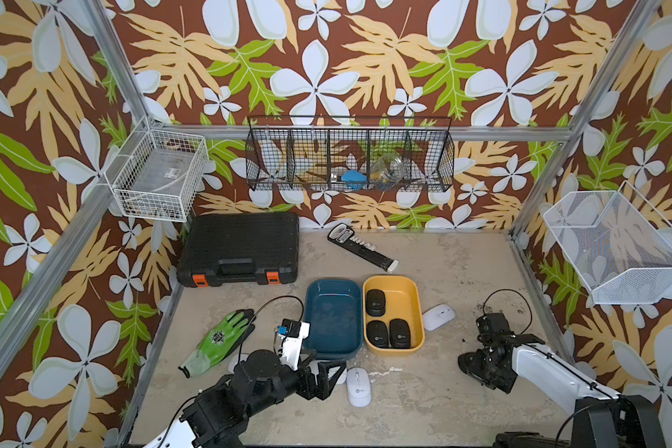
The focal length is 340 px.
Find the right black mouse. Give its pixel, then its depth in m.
(399, 331), 0.949 m
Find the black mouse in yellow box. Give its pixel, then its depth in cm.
(377, 334), 93.7 cm
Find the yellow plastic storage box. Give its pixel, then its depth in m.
(393, 322), 0.974 m
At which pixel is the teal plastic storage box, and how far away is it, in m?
(334, 305), 1.035 m
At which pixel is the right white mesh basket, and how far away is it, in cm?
(615, 240), 82.2 cm
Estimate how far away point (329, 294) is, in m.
1.02
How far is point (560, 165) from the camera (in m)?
1.02
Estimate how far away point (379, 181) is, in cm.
94.8
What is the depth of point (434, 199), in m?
1.16
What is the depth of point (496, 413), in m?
0.84
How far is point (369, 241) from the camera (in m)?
1.18
